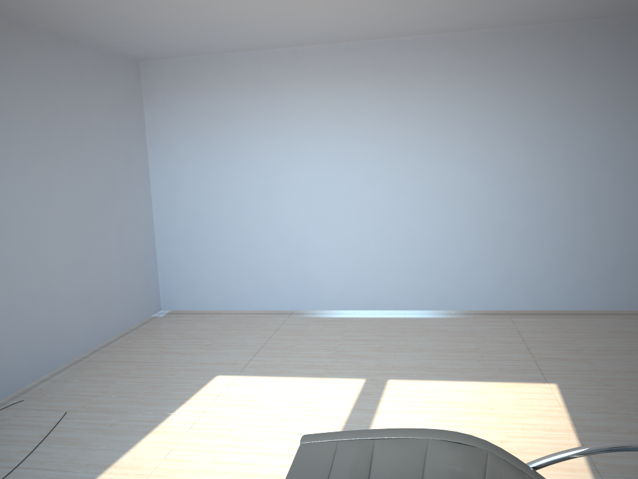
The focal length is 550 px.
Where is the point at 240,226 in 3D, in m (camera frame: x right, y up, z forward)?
(-0.89, 0.15, 6.31)

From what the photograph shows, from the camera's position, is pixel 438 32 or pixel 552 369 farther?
pixel 438 32

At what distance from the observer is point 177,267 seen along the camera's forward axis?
652cm

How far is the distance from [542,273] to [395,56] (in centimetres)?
273

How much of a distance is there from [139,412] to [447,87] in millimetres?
4213

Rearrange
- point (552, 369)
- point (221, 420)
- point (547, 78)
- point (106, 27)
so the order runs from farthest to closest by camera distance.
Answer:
1. point (547, 78)
2. point (106, 27)
3. point (552, 369)
4. point (221, 420)

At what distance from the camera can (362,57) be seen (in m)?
5.81

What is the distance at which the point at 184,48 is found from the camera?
18.9ft

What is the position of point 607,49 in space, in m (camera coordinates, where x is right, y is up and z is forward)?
(2.80, 1.85, 5.38)

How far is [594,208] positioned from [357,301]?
2622 millimetres

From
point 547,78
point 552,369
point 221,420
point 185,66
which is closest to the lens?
point 221,420

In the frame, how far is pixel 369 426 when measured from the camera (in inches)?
137

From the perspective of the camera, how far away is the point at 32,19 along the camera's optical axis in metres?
4.47

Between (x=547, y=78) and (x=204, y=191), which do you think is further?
(x=204, y=191)

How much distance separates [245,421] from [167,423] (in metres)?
0.53

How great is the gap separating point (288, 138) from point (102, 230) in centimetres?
216

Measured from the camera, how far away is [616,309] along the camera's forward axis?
568cm

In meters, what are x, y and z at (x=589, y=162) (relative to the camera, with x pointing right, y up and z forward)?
(2.72, 0.77, 5.54)

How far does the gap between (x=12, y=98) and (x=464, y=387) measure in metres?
4.09

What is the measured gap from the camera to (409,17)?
16.2ft

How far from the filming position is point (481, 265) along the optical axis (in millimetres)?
5871

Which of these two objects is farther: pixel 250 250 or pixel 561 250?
pixel 250 250

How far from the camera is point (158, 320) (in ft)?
20.7
